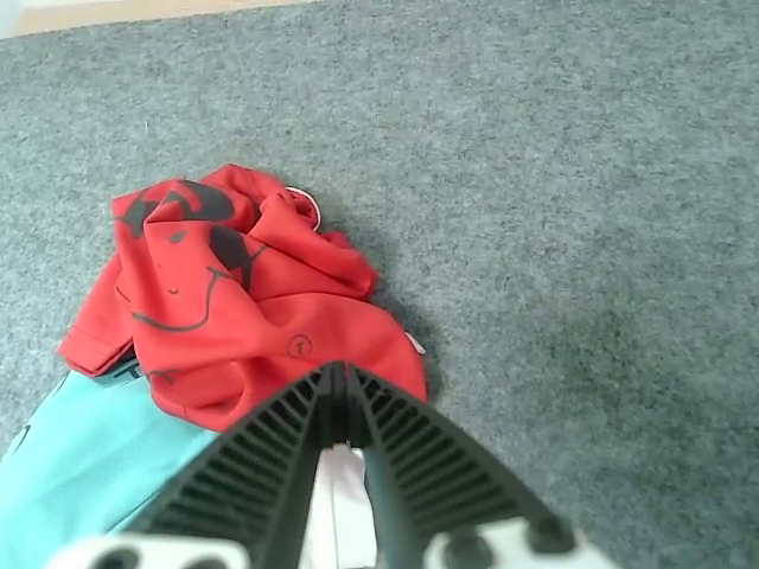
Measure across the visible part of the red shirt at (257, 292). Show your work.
Real size ~ 17.5 cm
Edges: (76, 320), (376, 274)
Size in pixels = sqrt((376 - 76)**2 + (320 - 274)**2) = 304 px
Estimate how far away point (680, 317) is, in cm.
28.5
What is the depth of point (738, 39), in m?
0.34
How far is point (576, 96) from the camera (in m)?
0.35
